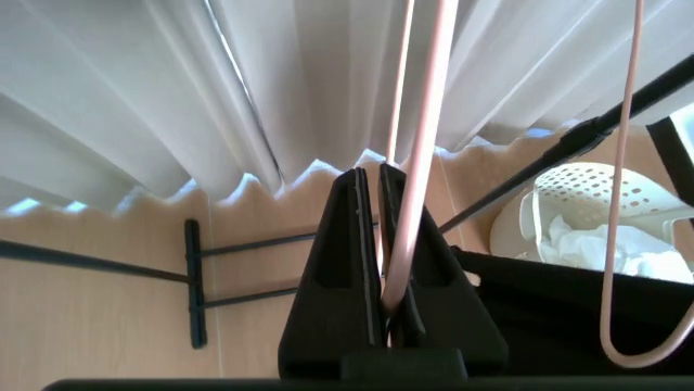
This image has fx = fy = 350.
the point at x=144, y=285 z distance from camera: 110.5 cm
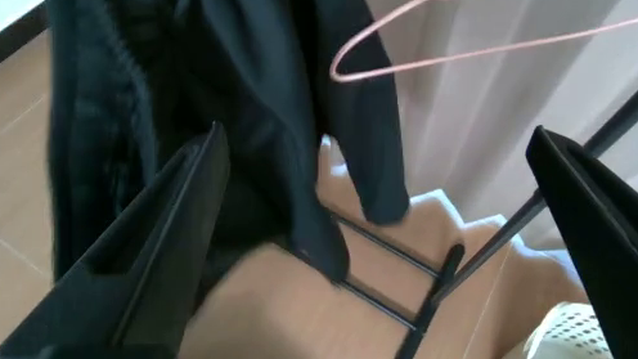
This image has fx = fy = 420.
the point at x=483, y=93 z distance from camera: 80.5 cm
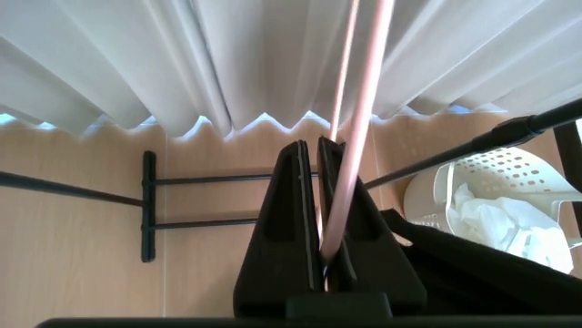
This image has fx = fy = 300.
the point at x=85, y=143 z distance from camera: 105.9 cm
